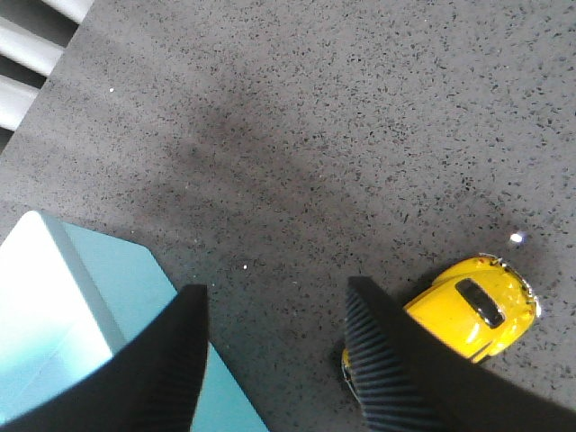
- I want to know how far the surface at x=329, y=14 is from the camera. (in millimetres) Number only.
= 351
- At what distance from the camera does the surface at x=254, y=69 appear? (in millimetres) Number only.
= 376
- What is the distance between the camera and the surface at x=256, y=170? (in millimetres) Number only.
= 354
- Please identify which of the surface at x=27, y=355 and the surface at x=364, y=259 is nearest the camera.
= surface at x=364, y=259
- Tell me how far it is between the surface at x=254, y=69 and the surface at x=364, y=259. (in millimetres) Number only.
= 188
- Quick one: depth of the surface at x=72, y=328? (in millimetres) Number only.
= 410
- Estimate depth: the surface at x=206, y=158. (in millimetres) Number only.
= 381
